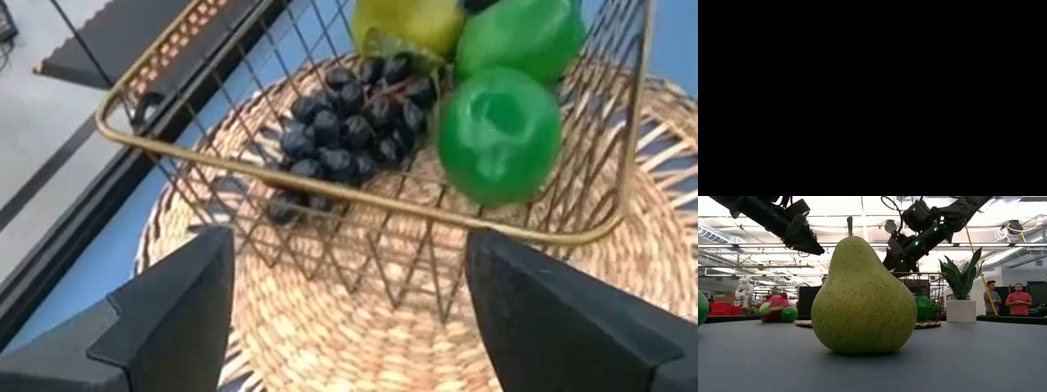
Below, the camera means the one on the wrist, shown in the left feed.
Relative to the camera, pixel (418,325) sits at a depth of 30.2 centimeters.
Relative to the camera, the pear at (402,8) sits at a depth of 37.0 centimeters.
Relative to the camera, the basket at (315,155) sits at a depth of 32.7 centimeters.
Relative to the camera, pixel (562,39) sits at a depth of 34.7 centimeters.
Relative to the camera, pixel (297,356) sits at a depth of 30.0 centimeters.
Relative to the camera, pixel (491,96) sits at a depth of 30.4 centimeters.
